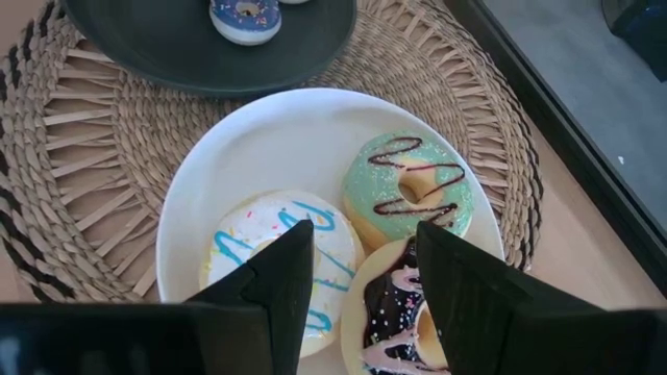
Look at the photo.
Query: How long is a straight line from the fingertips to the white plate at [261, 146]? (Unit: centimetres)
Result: 12.5 centimetres
